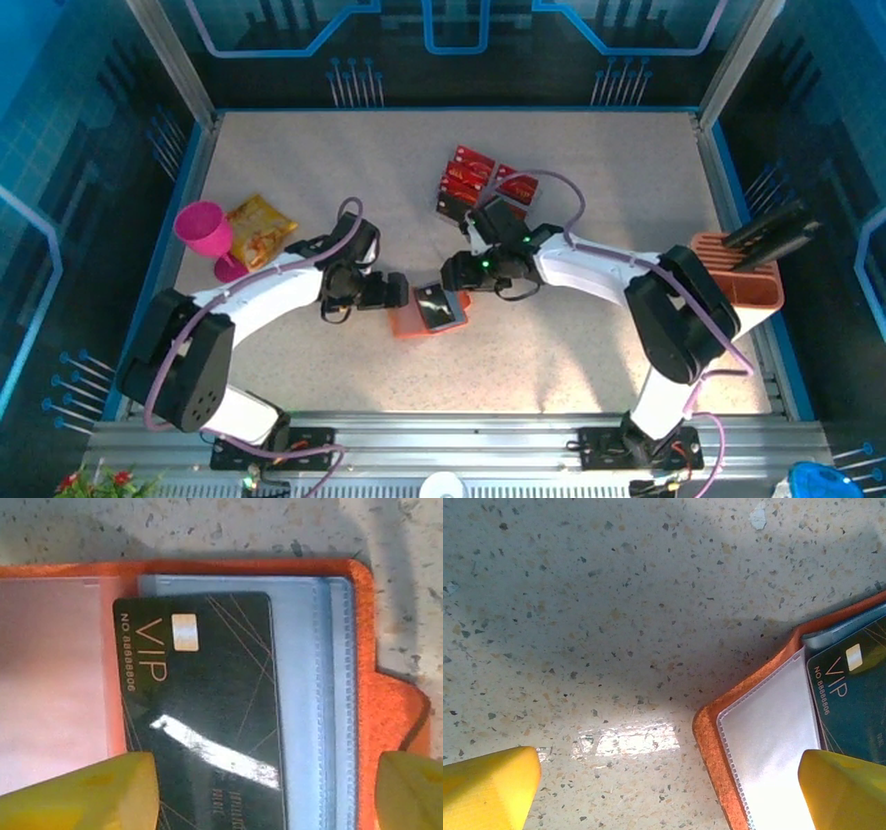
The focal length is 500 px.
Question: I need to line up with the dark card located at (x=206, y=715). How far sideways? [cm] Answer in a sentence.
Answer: The lateral offset of the dark card located at (x=206, y=715) from the gripper fingertips is 1.7 cm to the left.

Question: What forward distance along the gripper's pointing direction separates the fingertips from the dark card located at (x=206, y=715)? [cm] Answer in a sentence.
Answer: Along where the gripper points, the separation between its tips and the dark card located at (x=206, y=715) is 4.9 cm.

